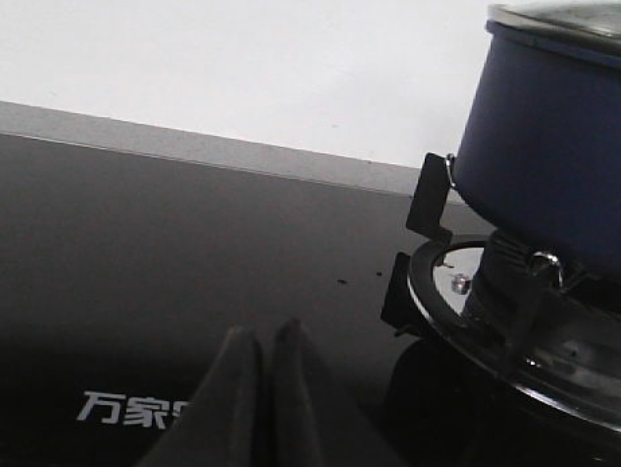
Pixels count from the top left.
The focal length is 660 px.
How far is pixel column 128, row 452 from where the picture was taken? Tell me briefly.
0.223 metres.
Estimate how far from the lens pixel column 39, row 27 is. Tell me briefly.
Pixel column 39, row 27 sits about 0.502 metres away.
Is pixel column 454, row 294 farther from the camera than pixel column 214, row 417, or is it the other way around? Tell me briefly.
Pixel column 454, row 294 is more distant.
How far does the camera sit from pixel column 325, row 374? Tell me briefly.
Approximately 0.099 metres.
